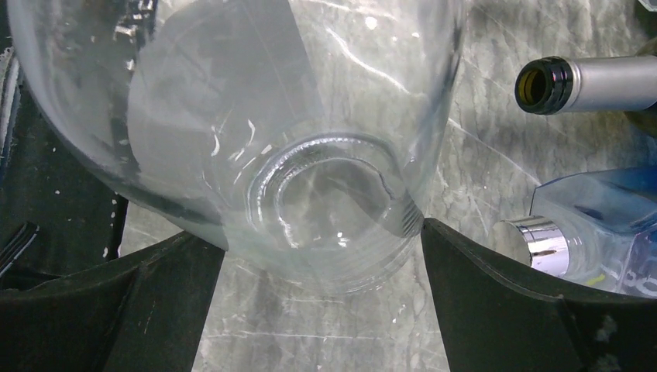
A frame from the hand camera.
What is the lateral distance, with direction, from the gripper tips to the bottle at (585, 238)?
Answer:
Maybe 0.128 m right.
